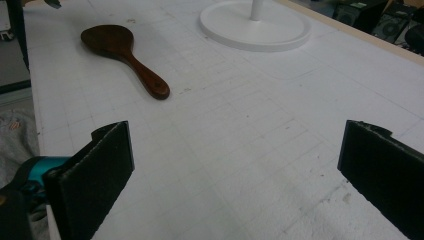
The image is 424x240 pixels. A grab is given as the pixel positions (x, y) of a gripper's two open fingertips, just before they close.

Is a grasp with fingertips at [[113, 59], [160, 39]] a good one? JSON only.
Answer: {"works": false, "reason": "slips"}

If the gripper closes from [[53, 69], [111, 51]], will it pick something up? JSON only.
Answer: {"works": false, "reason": "finger_hits_object"}

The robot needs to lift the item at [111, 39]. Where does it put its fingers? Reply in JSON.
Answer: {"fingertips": [[91, 57], [139, 40]]}

